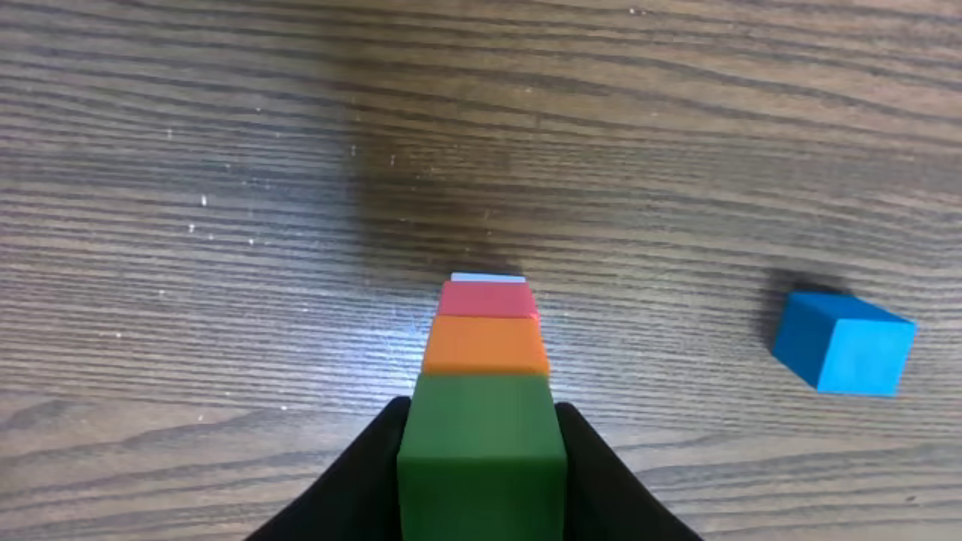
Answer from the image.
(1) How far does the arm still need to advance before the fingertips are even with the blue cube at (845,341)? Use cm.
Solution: 5.5 cm
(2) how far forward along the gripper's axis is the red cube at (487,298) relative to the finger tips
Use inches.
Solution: 1.5 in
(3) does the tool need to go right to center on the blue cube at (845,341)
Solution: yes
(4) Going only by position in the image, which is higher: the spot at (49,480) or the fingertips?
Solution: the fingertips
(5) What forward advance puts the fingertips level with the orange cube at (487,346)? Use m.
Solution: 0.012 m
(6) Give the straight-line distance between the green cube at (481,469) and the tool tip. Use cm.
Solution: 2.7 cm
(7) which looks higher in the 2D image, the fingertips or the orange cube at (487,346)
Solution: the orange cube at (487,346)
